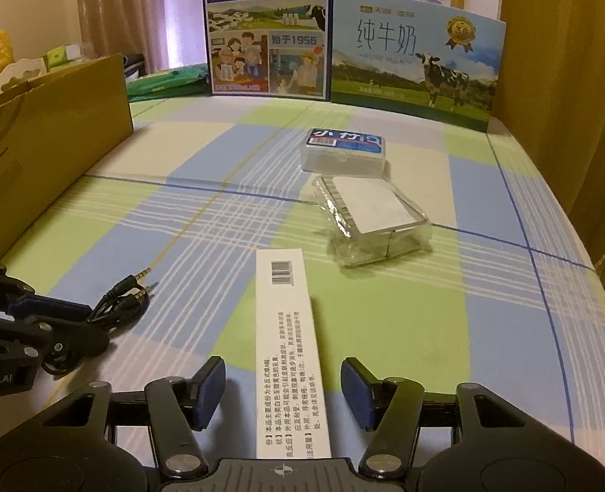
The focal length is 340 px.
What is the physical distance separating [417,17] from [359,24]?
0.092 metres

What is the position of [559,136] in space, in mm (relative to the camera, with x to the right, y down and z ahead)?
(560, -256, 564)

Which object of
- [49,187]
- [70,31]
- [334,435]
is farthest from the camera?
[70,31]

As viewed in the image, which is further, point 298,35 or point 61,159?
point 298,35

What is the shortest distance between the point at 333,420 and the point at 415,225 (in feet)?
0.495

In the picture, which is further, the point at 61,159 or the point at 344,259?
the point at 61,159

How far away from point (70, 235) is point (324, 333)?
248mm

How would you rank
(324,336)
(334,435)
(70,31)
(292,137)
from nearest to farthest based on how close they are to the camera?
(334,435)
(324,336)
(292,137)
(70,31)

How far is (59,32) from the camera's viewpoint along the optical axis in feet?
4.409

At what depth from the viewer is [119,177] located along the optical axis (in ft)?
1.146

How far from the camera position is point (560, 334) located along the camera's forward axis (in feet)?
0.630

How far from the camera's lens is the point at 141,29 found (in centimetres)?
132.2

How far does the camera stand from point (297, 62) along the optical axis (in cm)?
52.5

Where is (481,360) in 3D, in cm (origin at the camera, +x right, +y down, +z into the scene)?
(11.0, 6.6, 17.9)

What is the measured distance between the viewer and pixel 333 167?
340mm

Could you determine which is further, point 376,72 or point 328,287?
point 376,72

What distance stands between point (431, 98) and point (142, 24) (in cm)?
154.2

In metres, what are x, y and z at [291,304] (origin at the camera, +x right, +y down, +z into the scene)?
(-0.005, 0.024, 0.141)

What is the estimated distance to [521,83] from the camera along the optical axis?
0.532 metres

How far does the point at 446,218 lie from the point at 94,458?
1.011 feet

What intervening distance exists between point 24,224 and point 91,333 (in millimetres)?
210

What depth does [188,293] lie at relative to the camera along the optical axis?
0.706 feet

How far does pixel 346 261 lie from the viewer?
9.51 inches
